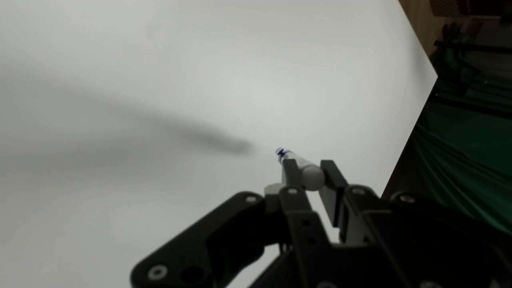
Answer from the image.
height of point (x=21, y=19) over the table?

0 cm

